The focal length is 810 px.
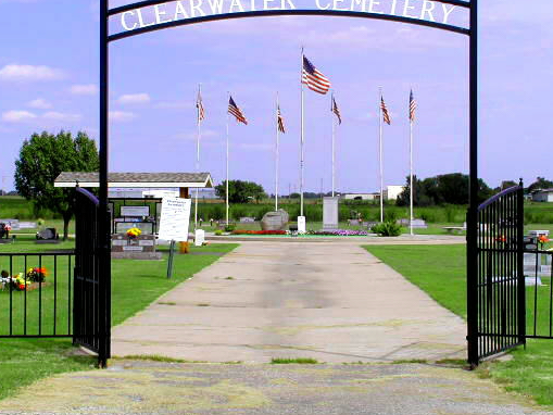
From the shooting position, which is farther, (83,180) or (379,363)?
(83,180)

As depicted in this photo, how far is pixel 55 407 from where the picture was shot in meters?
6.57

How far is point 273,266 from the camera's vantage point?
24.6 metres

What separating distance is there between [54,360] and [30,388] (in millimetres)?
1682

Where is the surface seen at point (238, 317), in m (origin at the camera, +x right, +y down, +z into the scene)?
(-0.62, 1.79, 13.17)

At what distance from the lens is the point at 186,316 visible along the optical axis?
13.2 m

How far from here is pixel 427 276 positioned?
21.1m

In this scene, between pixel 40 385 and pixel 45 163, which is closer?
pixel 40 385

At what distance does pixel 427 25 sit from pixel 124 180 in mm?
31024

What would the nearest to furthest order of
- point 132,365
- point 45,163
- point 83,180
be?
point 132,365
point 83,180
point 45,163

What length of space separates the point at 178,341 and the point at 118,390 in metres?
3.26

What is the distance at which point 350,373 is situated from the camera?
8.39 m

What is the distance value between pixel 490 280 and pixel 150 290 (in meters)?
9.60

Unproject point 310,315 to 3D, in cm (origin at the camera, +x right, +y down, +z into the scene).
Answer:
(56, 180, 1352)

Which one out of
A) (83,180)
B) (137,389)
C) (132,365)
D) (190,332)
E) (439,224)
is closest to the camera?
(137,389)

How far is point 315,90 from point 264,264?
1648 centimetres

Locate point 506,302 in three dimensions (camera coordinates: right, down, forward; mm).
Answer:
(2728, 1125, 9582)

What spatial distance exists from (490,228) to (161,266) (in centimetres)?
1626

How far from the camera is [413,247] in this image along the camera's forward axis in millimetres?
36998

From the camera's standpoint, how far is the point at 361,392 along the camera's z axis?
7.31 m

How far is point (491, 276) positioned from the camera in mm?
9230

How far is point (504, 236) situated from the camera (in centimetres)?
960

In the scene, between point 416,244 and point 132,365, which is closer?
point 132,365
